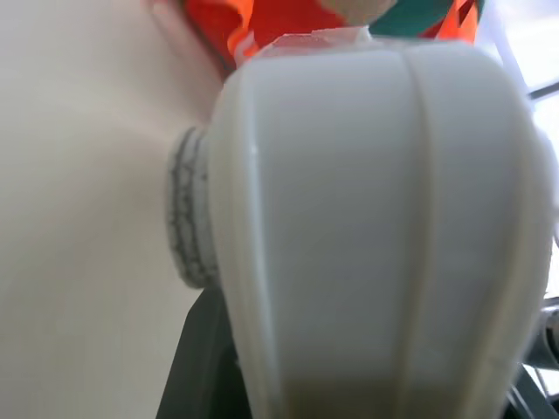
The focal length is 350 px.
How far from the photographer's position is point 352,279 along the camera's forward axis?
4.8 cm

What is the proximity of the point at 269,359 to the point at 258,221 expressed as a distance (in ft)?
0.070

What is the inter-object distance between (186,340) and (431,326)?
4.2 cm

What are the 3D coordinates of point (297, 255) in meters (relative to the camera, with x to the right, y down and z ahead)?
(0.002, 0.006, 0.047)

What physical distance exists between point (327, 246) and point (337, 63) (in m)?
0.028

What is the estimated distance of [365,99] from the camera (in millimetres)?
49

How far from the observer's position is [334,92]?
5.0 centimetres

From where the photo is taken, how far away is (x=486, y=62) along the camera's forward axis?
0.163ft

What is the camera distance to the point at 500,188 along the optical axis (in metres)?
0.044

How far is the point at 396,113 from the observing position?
49mm

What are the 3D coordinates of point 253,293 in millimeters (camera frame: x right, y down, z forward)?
(-4, 12, 48)

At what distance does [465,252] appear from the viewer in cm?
4.6

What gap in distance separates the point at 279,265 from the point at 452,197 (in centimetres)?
2.5

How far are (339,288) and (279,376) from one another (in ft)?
0.057

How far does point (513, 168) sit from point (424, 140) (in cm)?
1.2

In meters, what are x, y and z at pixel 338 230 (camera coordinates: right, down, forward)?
(0.008, 0.003, 0.046)

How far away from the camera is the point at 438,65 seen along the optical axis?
5.0cm

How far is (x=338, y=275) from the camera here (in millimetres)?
48
